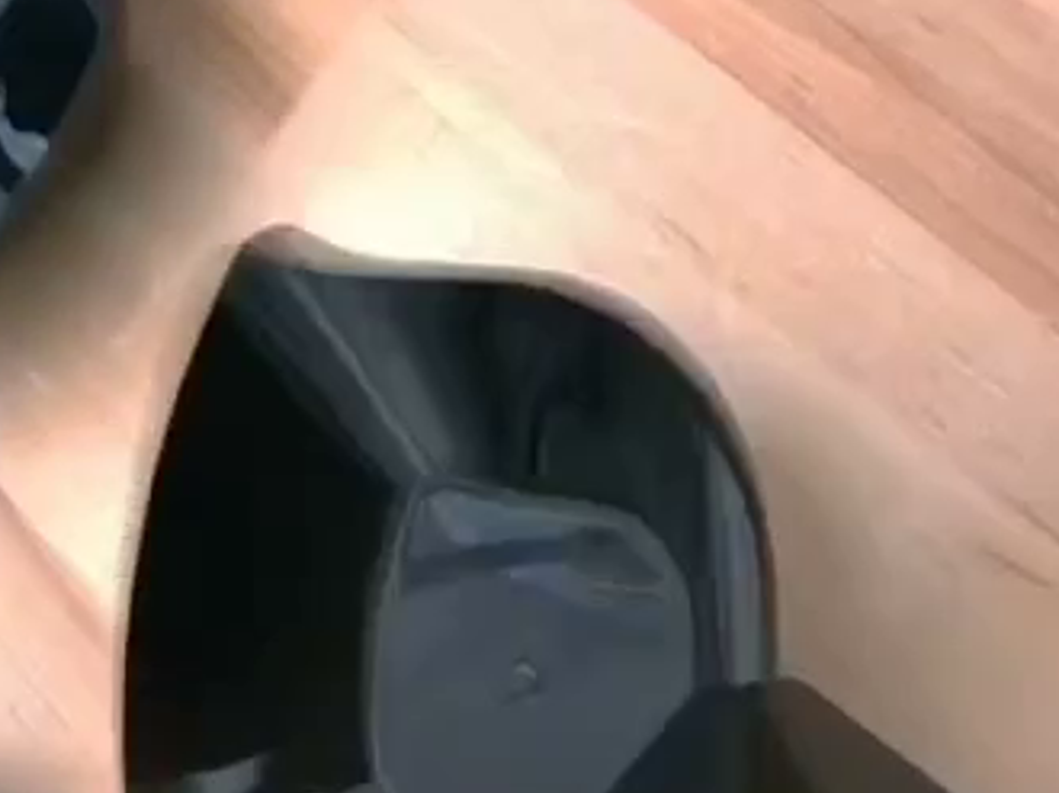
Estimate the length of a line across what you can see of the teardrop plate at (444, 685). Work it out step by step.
Physical size ≈ 8.0 cm
Edges: (136, 585), (768, 585)
Apparent size = 768 - 136 = 632 px
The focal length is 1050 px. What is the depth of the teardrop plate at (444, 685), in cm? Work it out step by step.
Depth = focal length × physical size / apparent size = 1050 × 8.0 / 632 = 13.3 cm
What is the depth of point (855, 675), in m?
0.12
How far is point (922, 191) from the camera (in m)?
0.13
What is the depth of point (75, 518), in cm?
16.0
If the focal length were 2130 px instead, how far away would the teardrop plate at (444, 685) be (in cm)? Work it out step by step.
Depth = focal length × physical size / apparent size = 2130 × 8.0 / 632 = 27.0 cm
